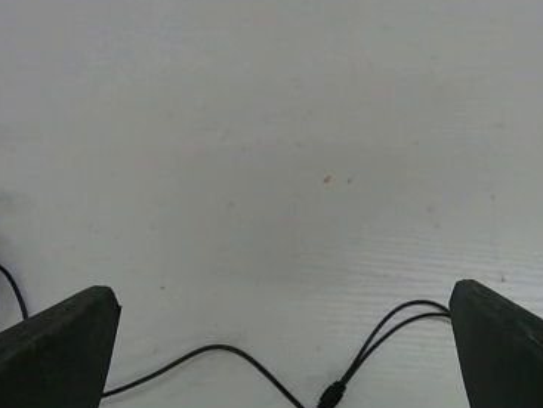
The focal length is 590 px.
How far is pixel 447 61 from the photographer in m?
0.436

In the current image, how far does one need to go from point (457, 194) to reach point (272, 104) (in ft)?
0.510

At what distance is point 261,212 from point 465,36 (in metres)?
0.205

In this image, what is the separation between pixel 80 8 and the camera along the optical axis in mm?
528

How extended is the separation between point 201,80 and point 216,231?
0.423ft

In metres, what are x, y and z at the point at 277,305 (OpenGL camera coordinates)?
(0.004, -0.069, -0.398)

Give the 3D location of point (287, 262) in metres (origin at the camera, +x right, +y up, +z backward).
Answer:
(0.012, -0.041, -0.407)

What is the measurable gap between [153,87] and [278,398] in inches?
10.39

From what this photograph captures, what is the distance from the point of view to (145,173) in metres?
0.455

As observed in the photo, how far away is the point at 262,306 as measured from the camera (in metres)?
0.400

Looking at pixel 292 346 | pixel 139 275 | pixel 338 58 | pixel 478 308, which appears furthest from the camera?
pixel 338 58

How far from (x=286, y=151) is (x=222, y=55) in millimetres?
104

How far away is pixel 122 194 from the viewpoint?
1.487 ft

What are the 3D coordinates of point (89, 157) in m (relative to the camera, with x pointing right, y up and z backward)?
(-0.143, 0.037, -0.471)

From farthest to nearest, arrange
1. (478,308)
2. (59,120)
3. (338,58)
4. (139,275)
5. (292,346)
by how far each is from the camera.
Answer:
(59,120)
(338,58)
(139,275)
(292,346)
(478,308)

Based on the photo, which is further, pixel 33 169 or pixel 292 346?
pixel 33 169

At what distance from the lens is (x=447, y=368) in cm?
36.0

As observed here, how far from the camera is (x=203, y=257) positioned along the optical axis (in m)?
0.421

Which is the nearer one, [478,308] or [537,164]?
[478,308]

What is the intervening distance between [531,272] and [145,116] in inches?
12.21

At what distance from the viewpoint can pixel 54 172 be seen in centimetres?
47.3

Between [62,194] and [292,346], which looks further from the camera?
[62,194]

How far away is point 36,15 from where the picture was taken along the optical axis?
1.757 ft
